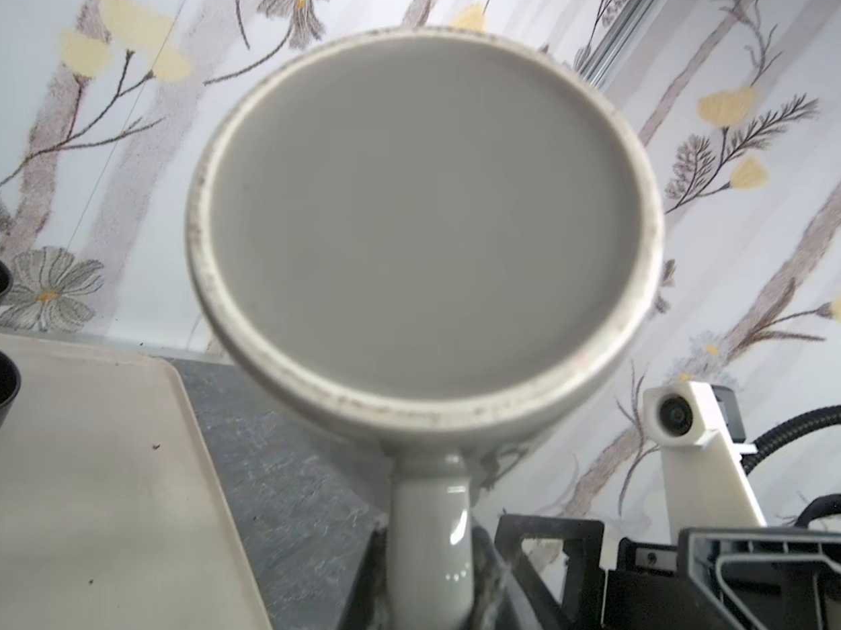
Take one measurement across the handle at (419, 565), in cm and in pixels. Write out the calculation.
Real span ≈ 1.2 cm
Edge pixels: (387, 566), (472, 564)
Apparent span = √((472 - 387)² + (566 - 564)²) = 85 px
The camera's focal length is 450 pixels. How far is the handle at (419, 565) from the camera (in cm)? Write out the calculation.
Distance from the camera = focal length × real span / apparent span = 450 × 1.2 / 85 = 6.4 cm
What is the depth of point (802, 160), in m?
0.651
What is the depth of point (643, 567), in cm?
24.1
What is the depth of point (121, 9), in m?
0.425
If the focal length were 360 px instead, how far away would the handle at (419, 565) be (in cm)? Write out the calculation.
Distance from the camera = focal length × real span / apparent span = 360 × 1.2 / 85 = 5.1 cm
